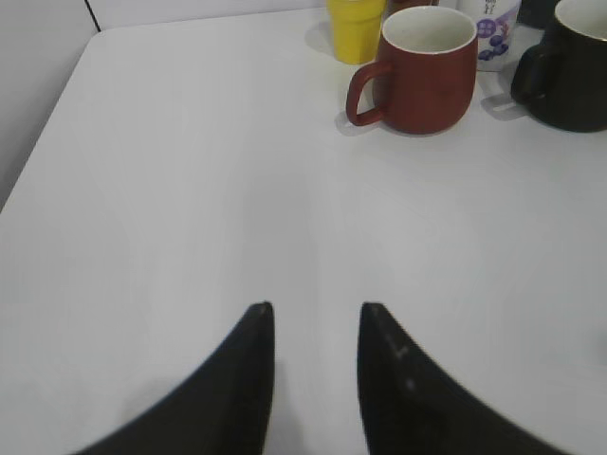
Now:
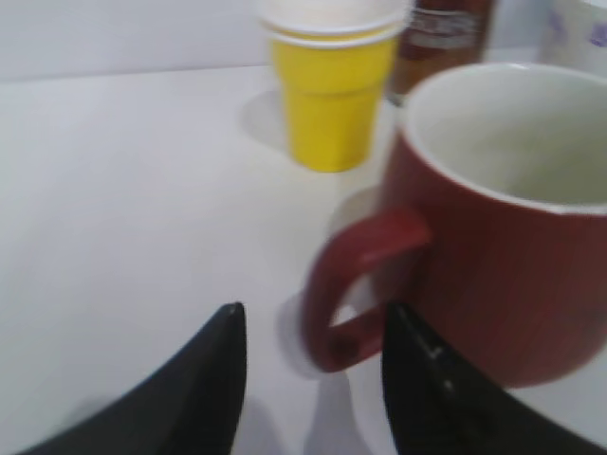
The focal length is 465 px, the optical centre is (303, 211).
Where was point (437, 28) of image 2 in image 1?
out of view
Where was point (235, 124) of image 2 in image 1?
[304, 43]
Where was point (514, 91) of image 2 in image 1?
[430, 16]
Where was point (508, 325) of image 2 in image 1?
[417, 98]
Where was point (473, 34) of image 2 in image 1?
out of view
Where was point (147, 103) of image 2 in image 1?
[253, 34]
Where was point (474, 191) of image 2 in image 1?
[402, 49]
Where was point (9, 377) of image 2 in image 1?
[232, 140]
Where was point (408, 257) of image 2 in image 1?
[384, 79]
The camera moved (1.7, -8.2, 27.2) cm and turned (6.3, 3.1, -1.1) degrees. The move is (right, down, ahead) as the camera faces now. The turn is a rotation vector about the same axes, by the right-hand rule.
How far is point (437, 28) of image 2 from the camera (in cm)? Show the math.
Same point in image 1: out of view, so can't triangulate
Depth by eye ≈ 25.9 cm
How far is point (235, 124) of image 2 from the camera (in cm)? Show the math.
Same point in image 1: (304, 43)
Lens distortion: small
Corrected for the turn = (304, 43) rotated by (-6.3, -3.1, 1.1) degrees = (282, 98)
Disparity in x = 282 - 235 = 47 px
Pixels from centre = 282 - 303 = -21 px
Depth = (focal length · move right - pixels from centre · move ahead) / disparity = (465 · 1.7 - (-21) · 27.2) / 47 = (790.5 - (-571.2)) / 47 = 1361.7 / 47 = 29.0 cm
